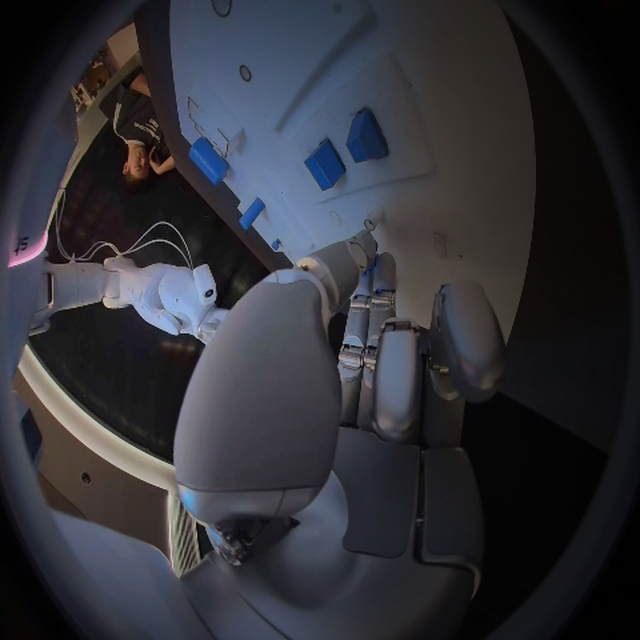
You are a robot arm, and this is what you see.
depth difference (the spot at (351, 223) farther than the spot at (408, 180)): 6.7 cm
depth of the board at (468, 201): 7.2 cm
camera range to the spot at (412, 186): 9.2 cm
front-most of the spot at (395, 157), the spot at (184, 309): the spot at (395, 157)
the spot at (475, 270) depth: 9.9 cm
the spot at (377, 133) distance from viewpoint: 7.3 cm
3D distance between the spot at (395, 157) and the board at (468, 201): 4.5 cm
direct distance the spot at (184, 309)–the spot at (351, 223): 29.2 cm
